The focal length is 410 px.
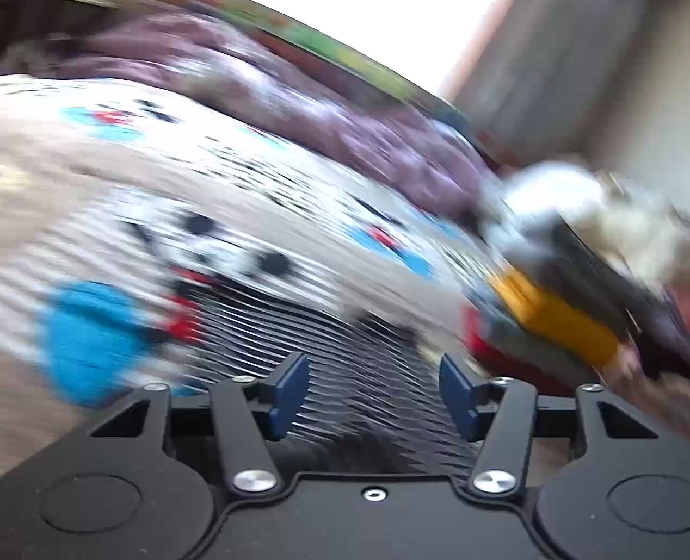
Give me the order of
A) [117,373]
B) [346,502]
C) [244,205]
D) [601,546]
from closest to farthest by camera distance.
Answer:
[601,546] → [346,502] → [117,373] → [244,205]

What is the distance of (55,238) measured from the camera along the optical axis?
306 mm

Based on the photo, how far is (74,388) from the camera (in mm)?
204

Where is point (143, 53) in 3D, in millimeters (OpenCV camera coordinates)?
(-741, -801, 1164)

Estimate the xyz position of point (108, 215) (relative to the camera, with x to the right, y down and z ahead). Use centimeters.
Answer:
(-26.2, -6.8, 39.0)

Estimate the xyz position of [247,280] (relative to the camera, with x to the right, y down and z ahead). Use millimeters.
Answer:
(-104, 1, 424)

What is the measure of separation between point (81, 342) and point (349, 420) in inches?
8.12

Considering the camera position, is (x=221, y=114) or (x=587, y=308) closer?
(x=587, y=308)

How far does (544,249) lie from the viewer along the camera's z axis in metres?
0.49

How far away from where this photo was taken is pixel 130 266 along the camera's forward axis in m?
0.34

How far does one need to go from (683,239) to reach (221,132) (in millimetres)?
1180

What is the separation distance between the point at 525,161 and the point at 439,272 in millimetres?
1357

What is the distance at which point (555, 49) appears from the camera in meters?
1.55

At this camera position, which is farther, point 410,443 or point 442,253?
point 442,253

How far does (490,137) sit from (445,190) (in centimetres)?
57.5

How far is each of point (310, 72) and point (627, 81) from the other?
66.27 inches

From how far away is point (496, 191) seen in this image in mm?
1530

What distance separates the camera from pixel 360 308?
0.50 metres

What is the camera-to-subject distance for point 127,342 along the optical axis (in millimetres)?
263

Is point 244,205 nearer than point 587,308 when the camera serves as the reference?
No

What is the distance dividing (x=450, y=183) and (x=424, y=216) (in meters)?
0.25

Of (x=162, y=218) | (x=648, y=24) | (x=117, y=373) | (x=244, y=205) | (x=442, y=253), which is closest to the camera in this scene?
(x=117, y=373)

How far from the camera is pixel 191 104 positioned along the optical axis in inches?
42.80
